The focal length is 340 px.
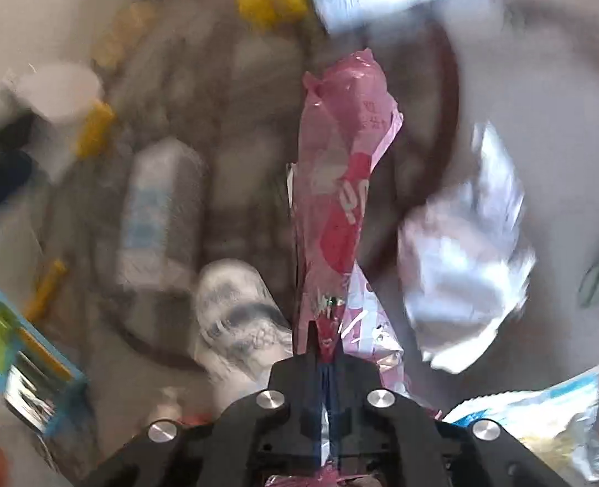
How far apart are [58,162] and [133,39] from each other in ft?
0.854

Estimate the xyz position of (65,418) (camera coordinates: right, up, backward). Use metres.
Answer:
(-0.320, -0.231, -0.331)

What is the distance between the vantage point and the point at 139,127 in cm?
36.5

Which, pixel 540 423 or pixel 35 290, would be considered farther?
pixel 35 290

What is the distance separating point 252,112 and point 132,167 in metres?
0.173

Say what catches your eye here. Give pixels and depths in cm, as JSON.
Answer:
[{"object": "blue snack bag", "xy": [556, 424], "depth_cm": 10.1}, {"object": "silver crumpled wrapper", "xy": [468, 274], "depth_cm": 11.4}, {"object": "long pink plastic wrapper", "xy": [346, 186], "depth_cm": 10.0}]

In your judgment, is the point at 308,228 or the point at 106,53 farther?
the point at 106,53

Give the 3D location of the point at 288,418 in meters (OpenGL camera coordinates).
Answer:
(-0.003, -0.043, -0.076)

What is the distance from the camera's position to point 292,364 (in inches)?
3.73

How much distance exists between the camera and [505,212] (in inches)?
4.28

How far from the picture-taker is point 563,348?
123mm

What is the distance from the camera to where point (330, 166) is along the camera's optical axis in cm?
10.6

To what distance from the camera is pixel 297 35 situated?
267 mm

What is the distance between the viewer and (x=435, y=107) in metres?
0.187

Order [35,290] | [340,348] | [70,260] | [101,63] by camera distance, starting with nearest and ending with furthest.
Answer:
[340,348], [70,260], [35,290], [101,63]

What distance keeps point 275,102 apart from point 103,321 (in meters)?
0.275

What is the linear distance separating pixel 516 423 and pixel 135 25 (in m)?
0.782

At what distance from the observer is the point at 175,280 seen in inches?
9.38
